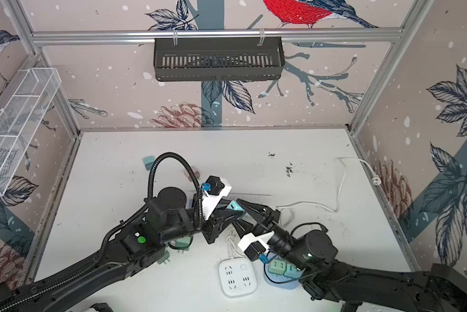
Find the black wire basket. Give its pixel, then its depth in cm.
(177, 59), 95.5 cm
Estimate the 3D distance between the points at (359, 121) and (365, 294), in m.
0.86
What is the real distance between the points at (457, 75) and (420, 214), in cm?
41.1
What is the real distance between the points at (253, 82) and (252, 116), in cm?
16.7
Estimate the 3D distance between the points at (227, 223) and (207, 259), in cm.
27.0
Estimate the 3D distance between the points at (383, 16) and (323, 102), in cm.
36.0
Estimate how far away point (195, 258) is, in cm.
88.6
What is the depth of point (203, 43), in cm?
94.4
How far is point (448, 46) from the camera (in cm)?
76.5
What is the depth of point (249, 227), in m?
0.72
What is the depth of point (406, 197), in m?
0.95
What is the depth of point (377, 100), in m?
1.12
